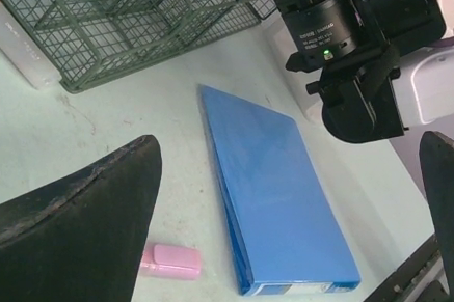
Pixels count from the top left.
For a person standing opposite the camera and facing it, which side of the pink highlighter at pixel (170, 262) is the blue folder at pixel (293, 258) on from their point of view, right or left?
left
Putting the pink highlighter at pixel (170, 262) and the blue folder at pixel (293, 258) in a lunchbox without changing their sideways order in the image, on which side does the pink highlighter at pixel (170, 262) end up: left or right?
left
